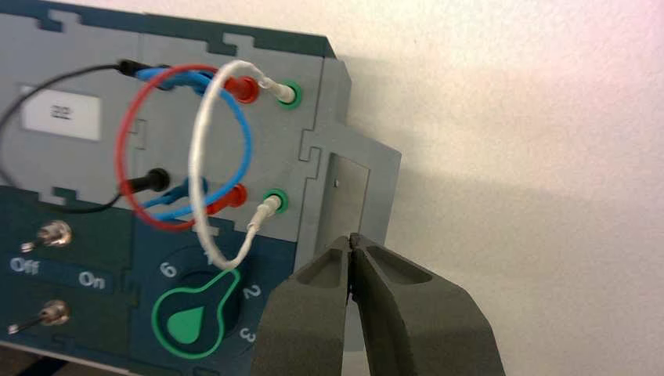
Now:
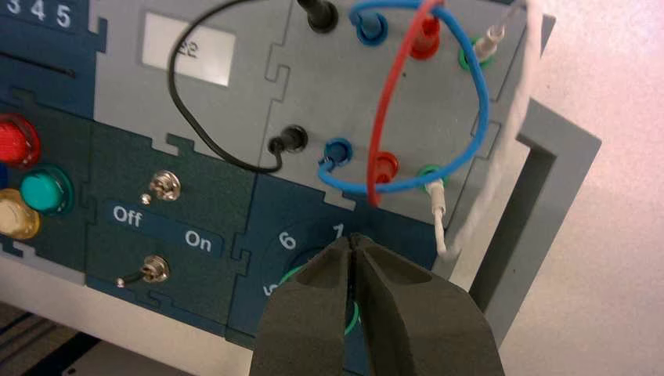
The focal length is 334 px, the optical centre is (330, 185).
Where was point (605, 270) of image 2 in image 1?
[499, 204]
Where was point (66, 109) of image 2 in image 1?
out of view
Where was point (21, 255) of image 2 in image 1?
out of view
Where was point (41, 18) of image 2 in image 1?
out of view
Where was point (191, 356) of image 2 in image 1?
out of view
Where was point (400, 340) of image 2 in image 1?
on the gripper
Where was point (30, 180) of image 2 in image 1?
out of view
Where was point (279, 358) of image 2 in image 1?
on the gripper
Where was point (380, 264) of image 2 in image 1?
on the gripper
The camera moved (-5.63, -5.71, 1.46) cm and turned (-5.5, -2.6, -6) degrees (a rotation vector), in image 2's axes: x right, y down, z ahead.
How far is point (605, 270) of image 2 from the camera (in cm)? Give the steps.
Match in image 1: (499, 204)
Lens distortion: small
Without the rotation = (499, 204) rotated by (5.5, 2.6, 6) degrees = (517, 191)
Disparity in x = 517 - 605 = -88 px
Pixels from centre = 517 - 330 = 187 px
Depth = (focal length * move right - pixels from centre * move ahead) / disparity = (334 * (-5.63) - 187 * 1.46) / (-88) = (-1880.42 - 273.02) / (-88) = -2153.44 / (-88) = 24.5 cm
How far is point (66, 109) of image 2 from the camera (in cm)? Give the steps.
Match in image 1: out of view, so can't triangulate
Estimated depth ~ 18.5 cm
